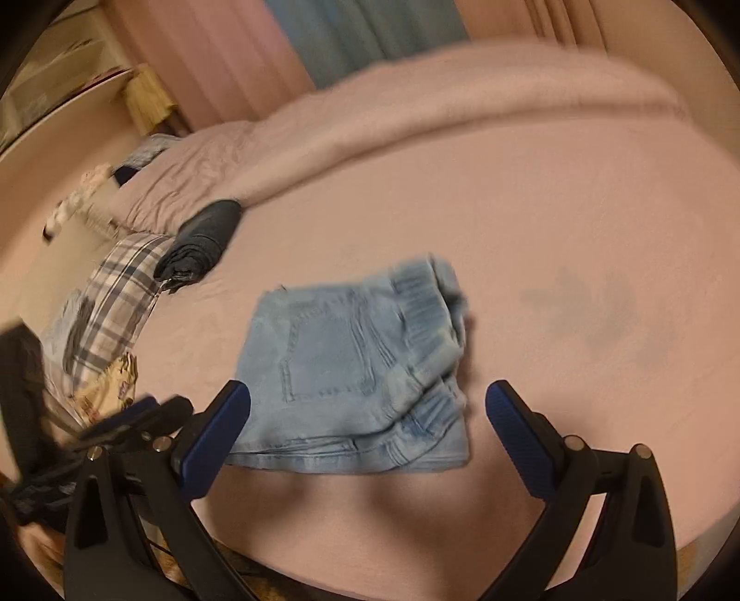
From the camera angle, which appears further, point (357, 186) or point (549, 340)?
point (357, 186)

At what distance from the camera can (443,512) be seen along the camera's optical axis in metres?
0.146

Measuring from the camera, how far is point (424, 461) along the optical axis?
6.35 inches

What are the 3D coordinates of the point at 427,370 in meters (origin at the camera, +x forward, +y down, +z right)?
(0.155, 0.038, 0.033)

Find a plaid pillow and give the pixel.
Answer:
(115,304)

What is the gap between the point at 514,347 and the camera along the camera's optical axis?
7.76 inches

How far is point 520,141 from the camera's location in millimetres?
361

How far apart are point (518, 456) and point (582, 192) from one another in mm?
324

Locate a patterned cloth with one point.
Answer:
(110, 383)

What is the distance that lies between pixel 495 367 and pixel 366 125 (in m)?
0.520

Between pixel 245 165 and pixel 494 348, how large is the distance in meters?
0.875

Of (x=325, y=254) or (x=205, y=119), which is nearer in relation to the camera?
(x=325, y=254)

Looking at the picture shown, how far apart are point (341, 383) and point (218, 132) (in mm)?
1315

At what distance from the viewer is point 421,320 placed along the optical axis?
0.563ft

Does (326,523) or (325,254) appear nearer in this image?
(326,523)

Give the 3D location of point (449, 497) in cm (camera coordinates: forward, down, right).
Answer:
(15.2, 12.9, 5.3)

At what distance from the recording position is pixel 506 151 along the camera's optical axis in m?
0.358

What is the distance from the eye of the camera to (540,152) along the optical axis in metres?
0.324

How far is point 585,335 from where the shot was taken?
17.2 cm
